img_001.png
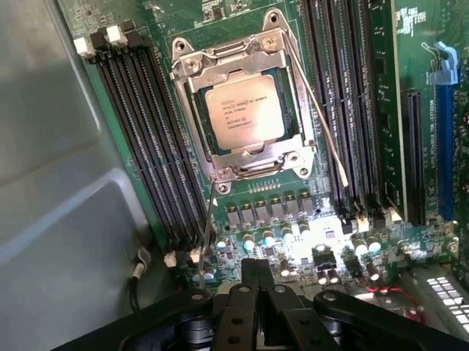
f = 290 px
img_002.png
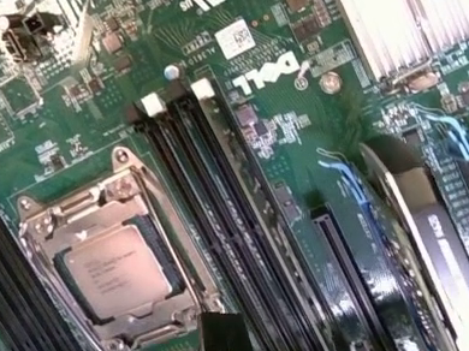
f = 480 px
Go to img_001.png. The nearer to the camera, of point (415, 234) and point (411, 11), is point (411, 11).
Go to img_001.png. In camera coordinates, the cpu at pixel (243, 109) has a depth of 17.4 cm.
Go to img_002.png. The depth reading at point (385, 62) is 18.0 cm.
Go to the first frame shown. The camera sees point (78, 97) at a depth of 17.4 cm.
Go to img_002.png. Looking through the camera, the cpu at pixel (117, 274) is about 21.7 cm away.
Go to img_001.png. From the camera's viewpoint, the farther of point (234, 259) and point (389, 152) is point (234, 259).
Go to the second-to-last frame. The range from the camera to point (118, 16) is 16.8 cm.
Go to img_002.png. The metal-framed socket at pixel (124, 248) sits 21.3 cm from the camera.
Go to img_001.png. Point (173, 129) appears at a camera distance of 18.7 cm.
